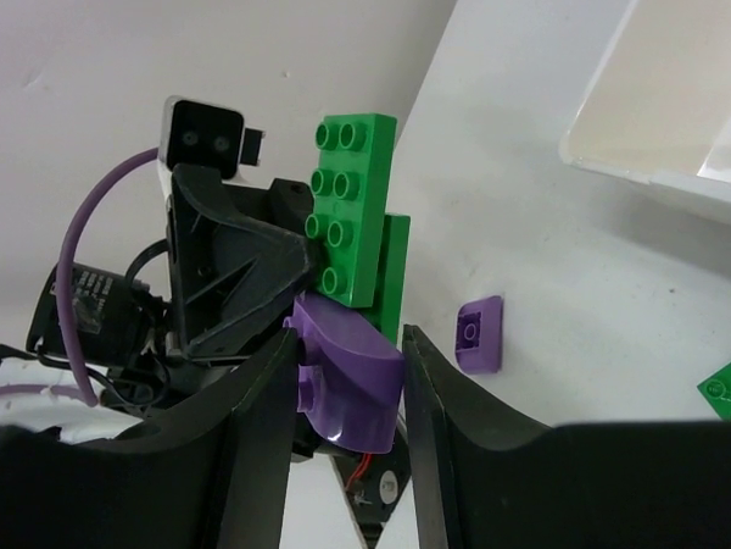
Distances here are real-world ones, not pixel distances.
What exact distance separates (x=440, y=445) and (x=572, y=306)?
29.2 cm

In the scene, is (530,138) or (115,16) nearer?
(530,138)

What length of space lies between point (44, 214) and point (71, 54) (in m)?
0.205

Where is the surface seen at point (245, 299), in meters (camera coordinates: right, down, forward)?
(-0.049, 0.010, 0.198)

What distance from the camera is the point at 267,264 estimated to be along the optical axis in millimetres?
185

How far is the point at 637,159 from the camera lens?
0.263 meters

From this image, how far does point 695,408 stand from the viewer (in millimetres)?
245

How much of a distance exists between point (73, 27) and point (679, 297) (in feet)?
2.213

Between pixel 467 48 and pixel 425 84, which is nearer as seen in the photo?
pixel 467 48

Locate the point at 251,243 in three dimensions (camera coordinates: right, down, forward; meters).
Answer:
(-0.046, -0.013, 0.196)

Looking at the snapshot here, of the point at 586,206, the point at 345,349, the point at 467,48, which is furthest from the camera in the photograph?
the point at 467,48

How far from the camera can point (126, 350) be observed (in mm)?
282

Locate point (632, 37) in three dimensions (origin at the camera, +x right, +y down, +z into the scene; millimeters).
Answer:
(135, -120, 239)

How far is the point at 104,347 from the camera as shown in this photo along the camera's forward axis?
0.903ft

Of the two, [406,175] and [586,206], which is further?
[406,175]

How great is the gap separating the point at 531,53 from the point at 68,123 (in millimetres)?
551

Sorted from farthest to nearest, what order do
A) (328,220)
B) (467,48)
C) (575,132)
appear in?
(467,48) > (575,132) > (328,220)

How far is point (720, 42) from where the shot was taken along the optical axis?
0.251 meters

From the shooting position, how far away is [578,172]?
360mm

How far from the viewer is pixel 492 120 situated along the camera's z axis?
0.480 metres

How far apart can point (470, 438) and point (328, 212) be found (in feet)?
0.392

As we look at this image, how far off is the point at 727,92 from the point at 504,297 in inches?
7.78

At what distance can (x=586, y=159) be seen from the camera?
23.7 cm
